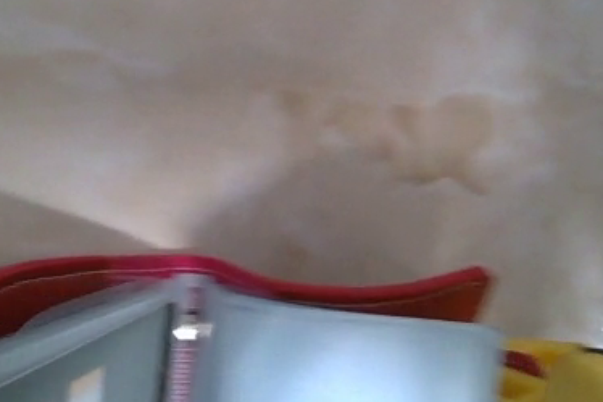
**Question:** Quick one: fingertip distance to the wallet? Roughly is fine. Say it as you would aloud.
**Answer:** Two inches.

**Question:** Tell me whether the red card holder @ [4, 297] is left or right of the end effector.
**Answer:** Left.

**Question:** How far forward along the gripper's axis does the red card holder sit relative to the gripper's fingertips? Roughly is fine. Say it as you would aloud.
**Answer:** One inch.

